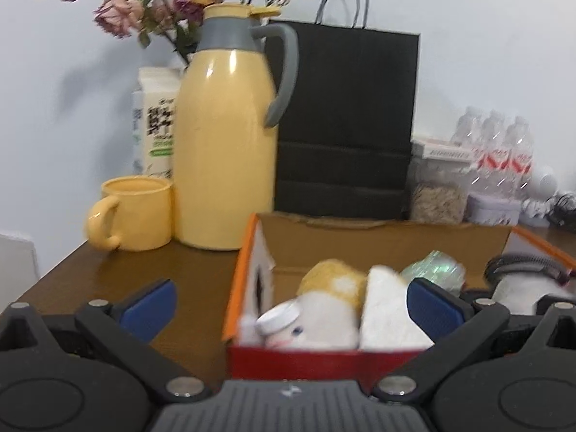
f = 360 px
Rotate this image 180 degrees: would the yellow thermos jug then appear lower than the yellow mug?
Yes.

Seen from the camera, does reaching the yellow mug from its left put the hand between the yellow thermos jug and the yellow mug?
No.

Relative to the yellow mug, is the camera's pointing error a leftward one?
No.

